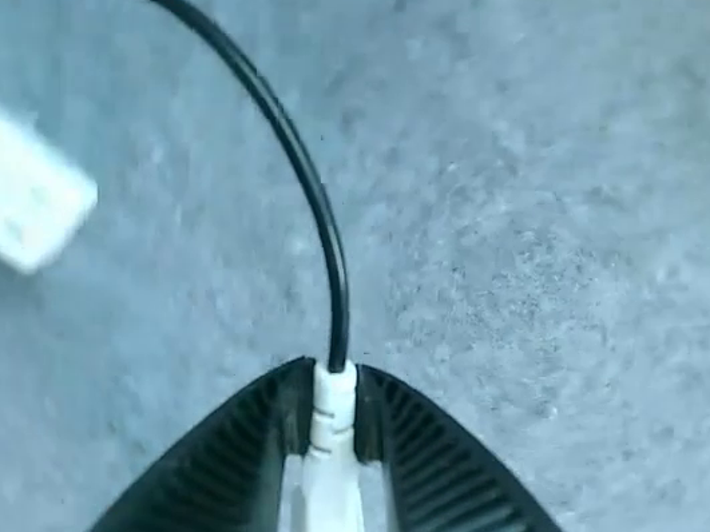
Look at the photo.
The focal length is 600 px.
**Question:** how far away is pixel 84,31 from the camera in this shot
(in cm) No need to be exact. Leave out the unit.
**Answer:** 19

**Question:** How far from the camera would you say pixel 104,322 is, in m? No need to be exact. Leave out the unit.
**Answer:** 0.21

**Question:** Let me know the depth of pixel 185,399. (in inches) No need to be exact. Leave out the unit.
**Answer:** 8

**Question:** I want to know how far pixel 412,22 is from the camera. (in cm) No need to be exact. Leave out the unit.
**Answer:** 19

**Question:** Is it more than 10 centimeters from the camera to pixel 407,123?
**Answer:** Yes.

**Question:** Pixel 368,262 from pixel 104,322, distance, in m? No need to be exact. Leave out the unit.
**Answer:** 0.09

